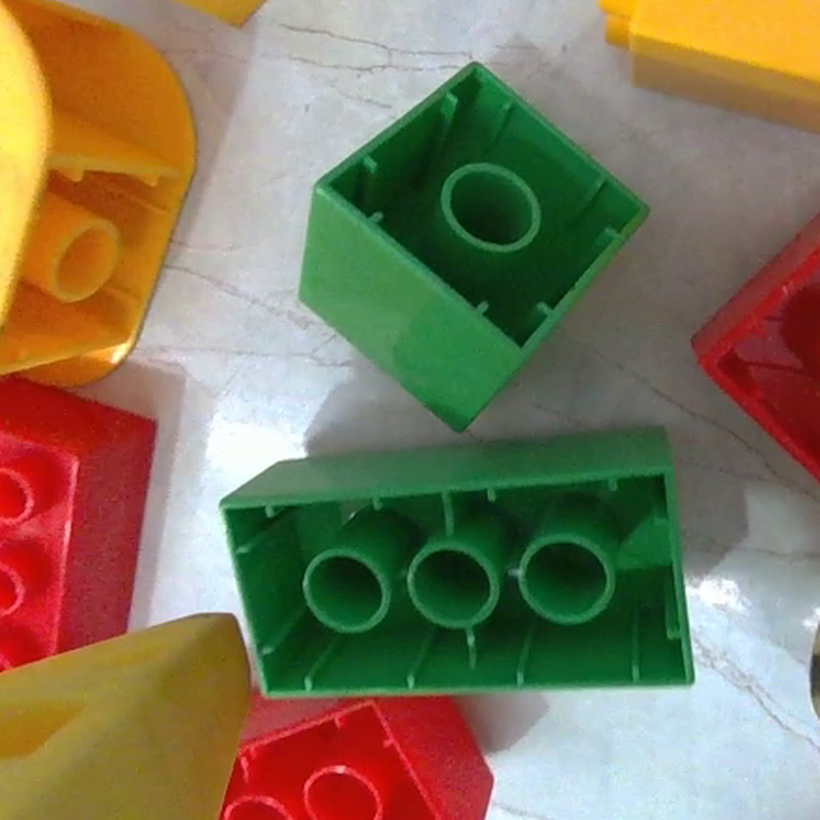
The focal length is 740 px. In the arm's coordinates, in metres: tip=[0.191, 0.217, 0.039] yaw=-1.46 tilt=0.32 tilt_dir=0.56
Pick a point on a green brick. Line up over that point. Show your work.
Green brick: at (518, 563)
Going straight down, the gripper lands at: (534, 624)
Offset right in the image ≈ -0.003 m
Offset up in the image ≈ 0.005 m
Image right, in the arm's axes = (cos(yaw), sin(yaw)) = (cos(-1.46), sin(-1.46)) = (0.111, -0.994)
Image up, in the arm's axes = (-sin(yaw), cos(yaw)) = (0.994, 0.111)
Move = offset right × image right + offset up × image up = -0.003 × (0.111, -0.994) + 0.005 × (0.994, 0.111) = (0.005, 0.004) m
Goal = tip + move = (0.191, 0.217) + (0.005, 0.004) = (0.196, 0.221) m
Distance to move = √(0.005² + 0.004²) = 0.006 m
Lined up to begin with (within 0.02 m)? 0.006 < 0.02, so yes
